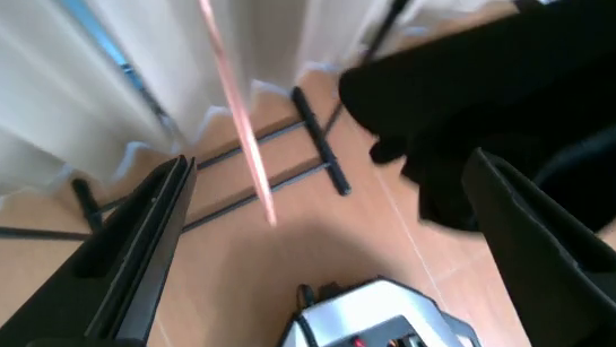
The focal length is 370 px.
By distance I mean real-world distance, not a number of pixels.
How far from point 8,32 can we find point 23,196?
0.76 meters

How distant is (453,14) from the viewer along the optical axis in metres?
1.41

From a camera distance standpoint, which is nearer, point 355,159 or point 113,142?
point 113,142

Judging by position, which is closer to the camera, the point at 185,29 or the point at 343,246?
the point at 185,29

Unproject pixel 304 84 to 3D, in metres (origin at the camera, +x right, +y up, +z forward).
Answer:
(-0.013, 0.316, 1.314)

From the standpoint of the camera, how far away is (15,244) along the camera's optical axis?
1.11 metres

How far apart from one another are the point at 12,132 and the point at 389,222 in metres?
1.03

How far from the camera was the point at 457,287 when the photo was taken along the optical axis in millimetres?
1233

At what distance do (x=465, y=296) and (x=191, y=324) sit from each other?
0.89 m

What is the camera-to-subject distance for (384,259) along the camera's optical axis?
4.009 ft

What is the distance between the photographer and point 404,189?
128.2 centimetres

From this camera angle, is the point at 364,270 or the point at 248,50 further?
the point at 364,270

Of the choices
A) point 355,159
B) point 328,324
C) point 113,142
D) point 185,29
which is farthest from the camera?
point 355,159

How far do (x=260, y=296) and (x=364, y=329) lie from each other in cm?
36.6

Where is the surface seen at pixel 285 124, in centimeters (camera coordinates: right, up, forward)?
(-7.8, 16.7, 127.3)

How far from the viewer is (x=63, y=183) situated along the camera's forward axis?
3.759 ft

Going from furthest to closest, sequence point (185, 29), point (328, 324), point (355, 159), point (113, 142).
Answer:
point (355, 159) → point (113, 142) → point (328, 324) → point (185, 29)

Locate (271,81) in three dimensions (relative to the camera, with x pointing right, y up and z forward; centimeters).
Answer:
(-12.0, 30.3, 122.7)

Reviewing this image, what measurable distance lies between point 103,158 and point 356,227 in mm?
810

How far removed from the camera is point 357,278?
1.20m

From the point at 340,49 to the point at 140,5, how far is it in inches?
27.72

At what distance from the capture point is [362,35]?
1.19 metres

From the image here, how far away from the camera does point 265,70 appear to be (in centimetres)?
115.6
